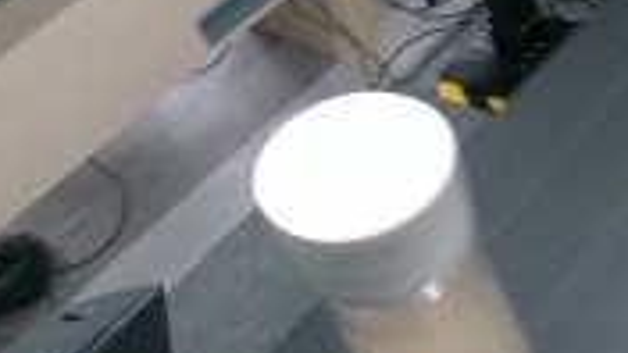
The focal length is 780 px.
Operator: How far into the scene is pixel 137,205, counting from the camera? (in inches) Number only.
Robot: 74.9
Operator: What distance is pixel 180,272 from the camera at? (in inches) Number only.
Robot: 66.7
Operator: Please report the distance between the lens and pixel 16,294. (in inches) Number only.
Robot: 70.6
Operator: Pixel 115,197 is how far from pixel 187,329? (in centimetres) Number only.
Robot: 48.3
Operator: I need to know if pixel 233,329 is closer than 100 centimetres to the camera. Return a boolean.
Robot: False
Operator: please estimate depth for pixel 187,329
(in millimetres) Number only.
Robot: 1591
